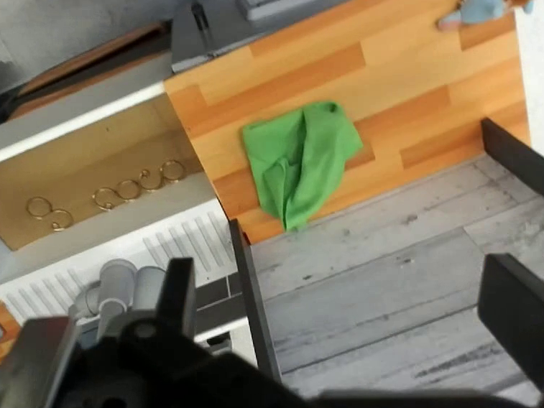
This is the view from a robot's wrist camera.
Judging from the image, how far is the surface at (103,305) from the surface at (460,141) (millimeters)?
473 mm

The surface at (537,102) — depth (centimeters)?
124.2 cm

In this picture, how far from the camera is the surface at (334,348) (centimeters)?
49.9 cm

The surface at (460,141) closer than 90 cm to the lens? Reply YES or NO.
YES

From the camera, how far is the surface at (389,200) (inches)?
26.1 in

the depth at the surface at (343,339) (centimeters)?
50.6 cm

